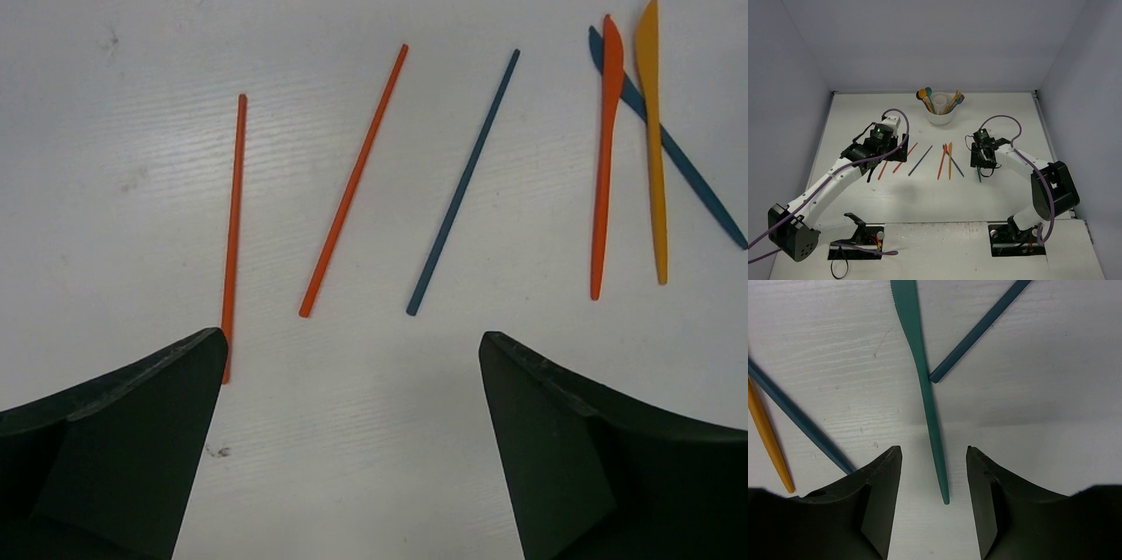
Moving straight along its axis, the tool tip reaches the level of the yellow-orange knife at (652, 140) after 190 millimeters.
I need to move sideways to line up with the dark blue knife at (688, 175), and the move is 224 millimeters to the right.
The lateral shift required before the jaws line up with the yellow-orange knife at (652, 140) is 196 millimeters to the right.
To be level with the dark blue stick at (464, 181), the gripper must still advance 164 millimeters.
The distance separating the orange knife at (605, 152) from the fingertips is 250 millimeters.
